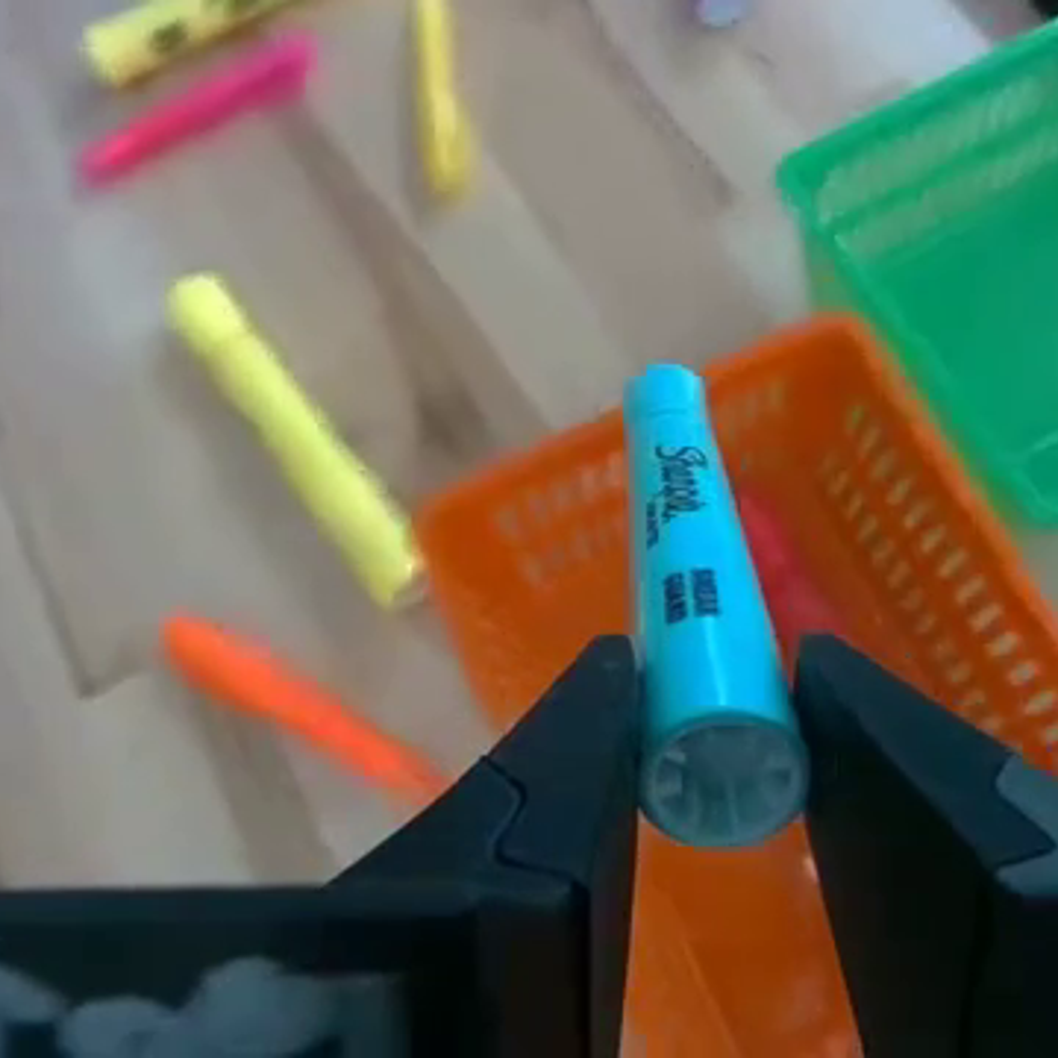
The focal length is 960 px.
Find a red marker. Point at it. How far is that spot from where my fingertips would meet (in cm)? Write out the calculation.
Where the fingertips would meet: at (734, 684), depth ≈ 10.9 cm
Red marker: at (265, 83), depth ≈ 31.6 cm
Forward = object depth − fingertip depth = 31.6 − 10.9 = 20.7 cm
Right of the fingertips ≈ -13.5 cm
Down from the fingertips ≈ -16.4 cm
Total distance = √(forward² + right² + down²) = √(20.7² + (-13.5)² + (-16.4)²) = 29.7 cm
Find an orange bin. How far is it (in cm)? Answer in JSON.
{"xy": [833, 445], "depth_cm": 24.1}
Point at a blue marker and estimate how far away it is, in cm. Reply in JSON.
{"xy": [721, 765], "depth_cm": 9.4}
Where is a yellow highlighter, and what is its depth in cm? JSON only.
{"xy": [357, 512], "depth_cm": 25.1}
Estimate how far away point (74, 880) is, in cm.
23.6
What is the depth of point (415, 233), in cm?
29.9
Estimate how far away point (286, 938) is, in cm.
3.4
